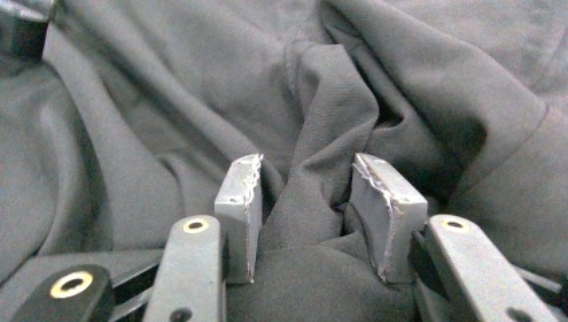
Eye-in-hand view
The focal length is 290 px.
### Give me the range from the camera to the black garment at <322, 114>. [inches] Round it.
About 4 inches from the camera.

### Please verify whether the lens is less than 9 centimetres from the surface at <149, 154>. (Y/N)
N

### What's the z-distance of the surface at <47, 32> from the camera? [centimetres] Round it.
About 17 centimetres.

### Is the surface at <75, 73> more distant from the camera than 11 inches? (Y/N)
N

